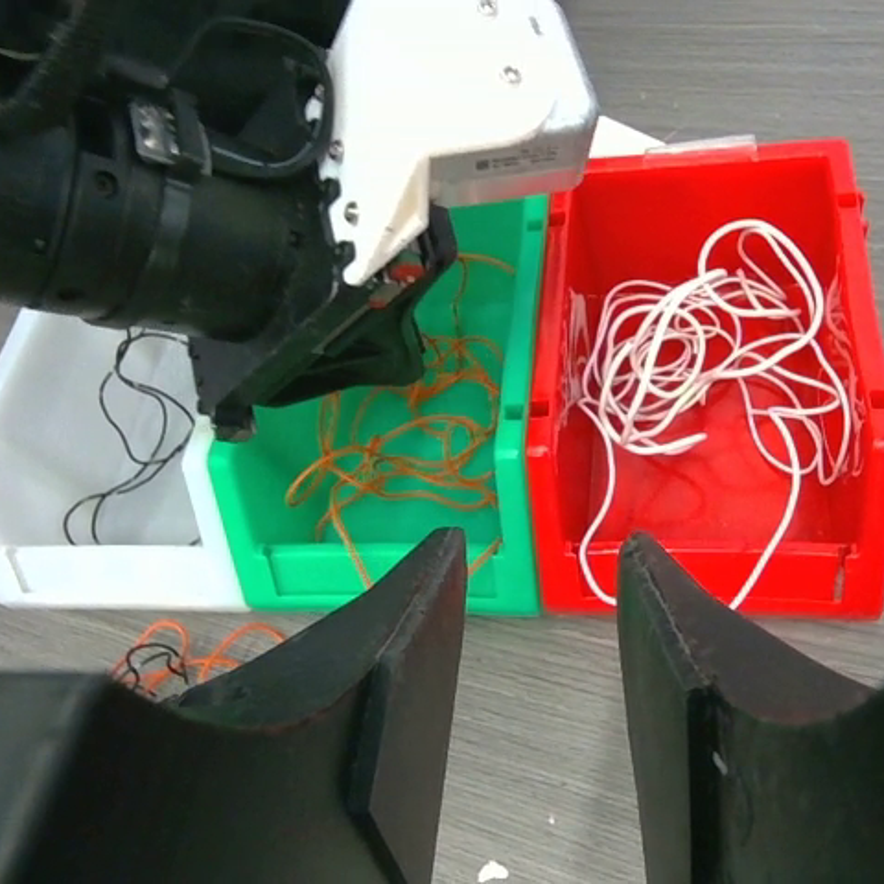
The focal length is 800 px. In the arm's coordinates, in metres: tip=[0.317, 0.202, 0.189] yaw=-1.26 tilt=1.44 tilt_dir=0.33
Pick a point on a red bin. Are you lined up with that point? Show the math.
Red bin: pixel (706, 498)
Spot straight below the gripper: (636, 745)
Gap right in the image ≈ 0.037 m
Gap up in the image ≈ 0.094 m
Image right, in the arm's axes = (cos(yaw), sin(yaw)) = (cos(-1.26), sin(-1.26)) = (0.306, -0.952)
Image up, in the arm's axes = (-sin(yaw), cos(yaw)) = (0.952, 0.306)
Move = gap right × image right + gap up × image up = 0.037 × (0.306, -0.952) + 0.094 × (0.952, 0.306) = (0.101, -0.006) m
Target = tip + move = (0.317, 0.202) + (0.101, -0.006) = (0.418, 0.196) m
Distance to move = √(0.101² + (-0.006)²) = 0.101 m
Lined up (within 0.02 m)? 0.101 ≥ 0.02, so no
